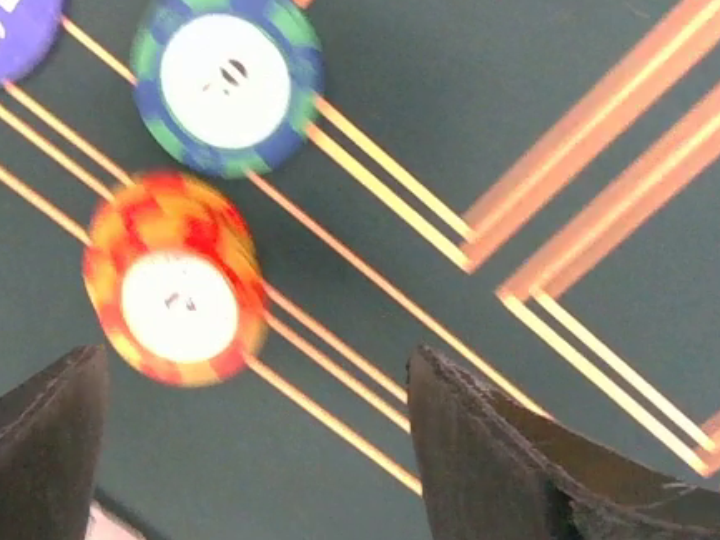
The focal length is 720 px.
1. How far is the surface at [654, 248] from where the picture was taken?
19 centimeters
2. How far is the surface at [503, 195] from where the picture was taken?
18 centimeters
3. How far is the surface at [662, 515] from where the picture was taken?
7 centimeters
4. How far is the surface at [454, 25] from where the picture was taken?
16 centimeters
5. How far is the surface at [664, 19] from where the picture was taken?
16 centimeters
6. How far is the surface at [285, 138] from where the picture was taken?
16 centimeters
